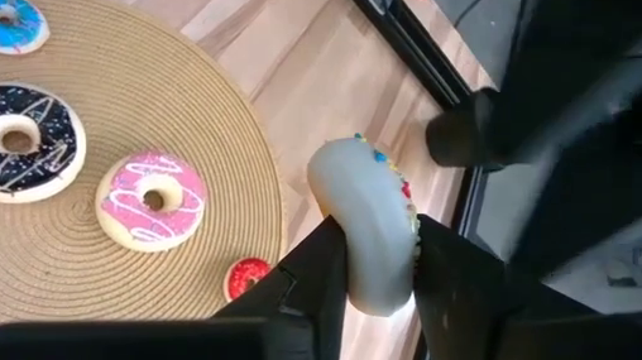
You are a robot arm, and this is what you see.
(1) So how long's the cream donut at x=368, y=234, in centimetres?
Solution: 4.4
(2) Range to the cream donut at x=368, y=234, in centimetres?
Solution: 9.1
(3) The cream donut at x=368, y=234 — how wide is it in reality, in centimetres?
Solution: 1.7
